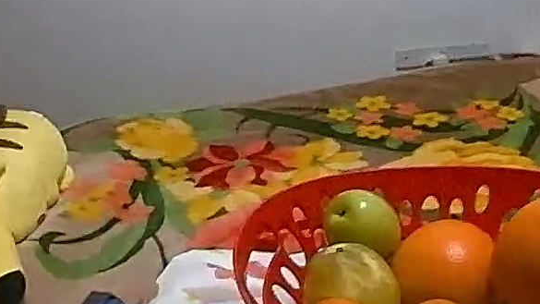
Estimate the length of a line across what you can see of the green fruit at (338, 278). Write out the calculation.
Physical size ≈ 6.0 cm
Endpoints: (305, 266), (400, 301)
Size in the image = √((400 - 305)² + (301 - 266)²) = 101 px
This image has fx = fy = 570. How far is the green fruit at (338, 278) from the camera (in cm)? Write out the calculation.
Depth = focal length · physical size / size in the image = 570 · 6.0 / 101 = 33.9 cm
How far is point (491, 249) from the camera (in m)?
0.357
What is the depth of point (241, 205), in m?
1.068
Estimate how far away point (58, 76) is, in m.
2.004
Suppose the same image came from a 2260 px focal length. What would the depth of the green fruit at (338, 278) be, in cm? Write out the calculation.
Depth = focal length · physical size / size in the image = 2260 · 6.0 / 101 = 134.3 cm
